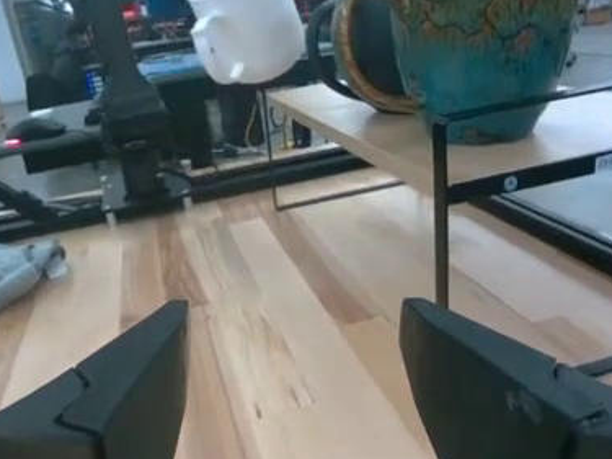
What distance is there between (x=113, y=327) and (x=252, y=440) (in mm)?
199

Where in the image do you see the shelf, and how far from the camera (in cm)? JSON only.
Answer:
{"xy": [570, 139], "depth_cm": 32.6}

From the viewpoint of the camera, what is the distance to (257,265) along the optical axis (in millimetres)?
550

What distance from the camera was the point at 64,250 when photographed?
0.597 meters

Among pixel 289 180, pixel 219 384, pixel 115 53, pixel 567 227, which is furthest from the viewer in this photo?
pixel 289 180

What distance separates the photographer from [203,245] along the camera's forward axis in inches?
23.98

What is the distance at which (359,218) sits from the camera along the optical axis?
641 mm

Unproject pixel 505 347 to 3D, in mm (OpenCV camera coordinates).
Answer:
(30, 18, 84)

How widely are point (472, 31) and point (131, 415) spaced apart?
0.280 metres

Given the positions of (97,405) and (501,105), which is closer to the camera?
(97,405)

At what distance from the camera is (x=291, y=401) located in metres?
0.358

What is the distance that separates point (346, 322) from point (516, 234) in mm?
224

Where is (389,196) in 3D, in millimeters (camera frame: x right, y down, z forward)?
(104, -42, 694)

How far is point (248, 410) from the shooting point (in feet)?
1.151

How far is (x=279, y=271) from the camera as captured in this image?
530 millimetres

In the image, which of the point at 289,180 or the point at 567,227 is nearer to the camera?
the point at 567,227

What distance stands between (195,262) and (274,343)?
186 millimetres

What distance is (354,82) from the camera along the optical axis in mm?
303
